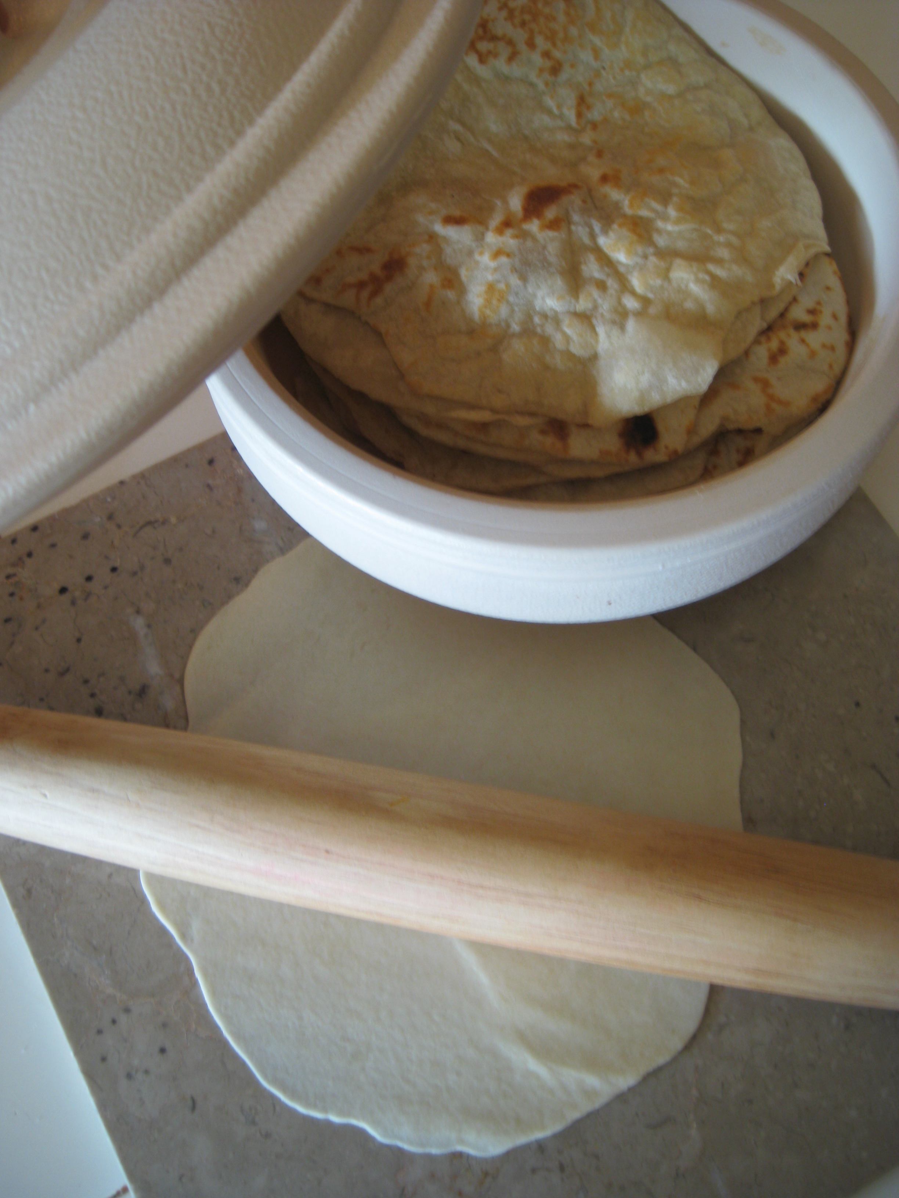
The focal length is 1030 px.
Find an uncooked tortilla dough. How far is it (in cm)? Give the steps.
Location: (450, 722)
Endpoints: (440, 1149), (450, 612)
Size in the image = sqrt((450 - 440)**2 + (1149 - 612)**2) = 537 px
Actual size ~ 18.5 cm
Distance from the camera = focal length * actual size / size in the image = 1030 * 18.5 / 537 = 35.5 cm
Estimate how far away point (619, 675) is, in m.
0.379
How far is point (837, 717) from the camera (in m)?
0.370
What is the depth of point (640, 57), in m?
0.376
